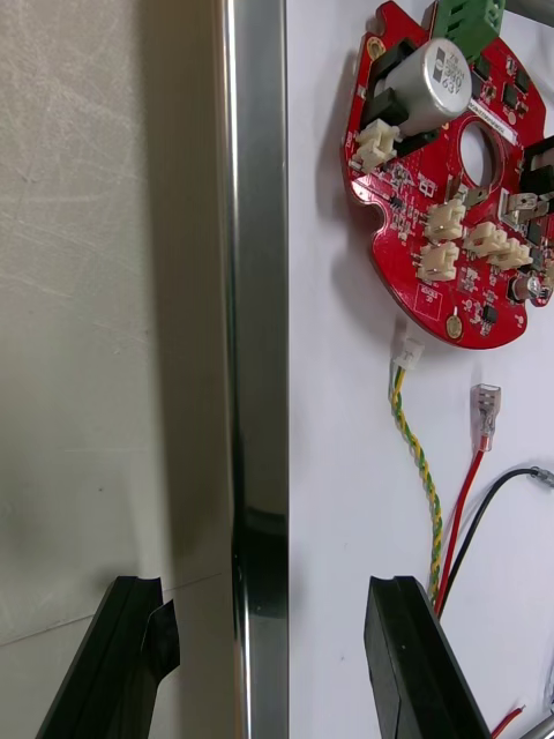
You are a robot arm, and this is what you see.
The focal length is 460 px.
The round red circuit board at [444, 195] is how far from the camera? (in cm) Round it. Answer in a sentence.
Looking through the camera, the round red circuit board at [444, 195] is about 12 cm away.
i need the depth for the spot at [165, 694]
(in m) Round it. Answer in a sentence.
The distance from the camera to the spot at [165, 694] is 0.12 m.
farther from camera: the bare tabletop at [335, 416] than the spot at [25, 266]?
Yes.
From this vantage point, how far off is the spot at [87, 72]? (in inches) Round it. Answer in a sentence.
The estimated depth of the spot at [87, 72] from the camera is 3 in.
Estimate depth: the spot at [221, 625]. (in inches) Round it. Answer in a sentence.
The distance between the lens and the spot at [221, 625] is 5 in.
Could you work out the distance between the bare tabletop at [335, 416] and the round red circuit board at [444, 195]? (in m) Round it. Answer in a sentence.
The straight-line distance between the bare tabletop at [335, 416] and the round red circuit board at [444, 195] is 0.07 m.
